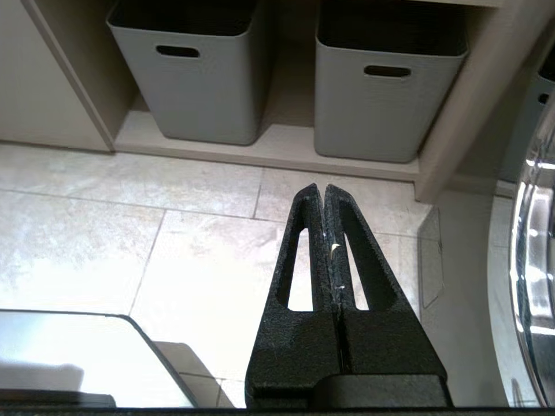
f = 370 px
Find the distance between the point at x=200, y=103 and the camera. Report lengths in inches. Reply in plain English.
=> In this image, the depth of the point at x=200, y=103 is roughly 30.5 inches.
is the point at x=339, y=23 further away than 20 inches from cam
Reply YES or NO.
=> YES
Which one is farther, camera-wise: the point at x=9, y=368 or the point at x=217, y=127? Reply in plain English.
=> For the point at x=9, y=368 versus the point at x=217, y=127, the deeper object is the point at x=217, y=127.
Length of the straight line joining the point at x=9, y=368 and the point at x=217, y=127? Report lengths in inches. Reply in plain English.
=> The distance separating the point at x=9, y=368 and the point at x=217, y=127 is roughly 22.1 inches.
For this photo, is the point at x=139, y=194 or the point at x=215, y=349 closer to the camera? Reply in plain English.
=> Of the point at x=215, y=349 and the point at x=139, y=194, the one nearer the lens is the point at x=215, y=349.
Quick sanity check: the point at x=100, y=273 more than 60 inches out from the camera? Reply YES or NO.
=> NO
